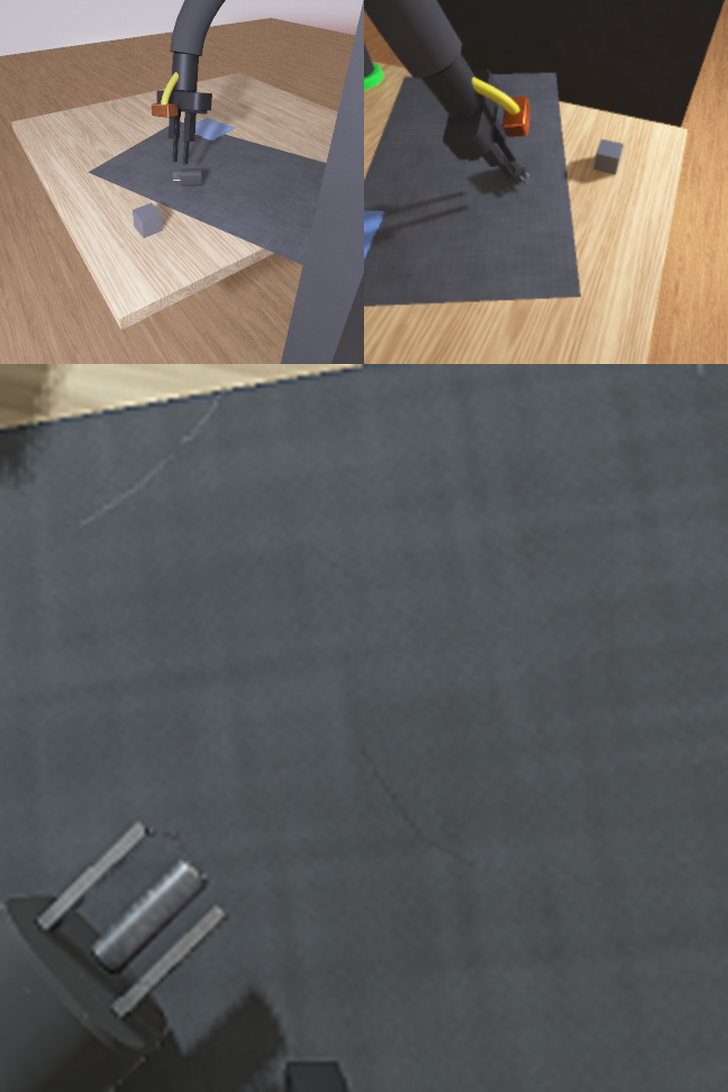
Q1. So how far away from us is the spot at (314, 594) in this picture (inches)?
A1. 6.1 inches

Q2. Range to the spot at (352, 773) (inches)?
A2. 5.9 inches

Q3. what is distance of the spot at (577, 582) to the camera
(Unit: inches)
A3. 6.1 inches

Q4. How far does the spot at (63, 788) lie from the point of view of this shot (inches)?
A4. 5.9 inches

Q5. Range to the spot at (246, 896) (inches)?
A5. 5.8 inches

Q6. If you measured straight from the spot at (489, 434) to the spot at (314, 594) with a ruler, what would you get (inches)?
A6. 1.3 inches

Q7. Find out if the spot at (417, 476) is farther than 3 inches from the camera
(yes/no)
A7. yes

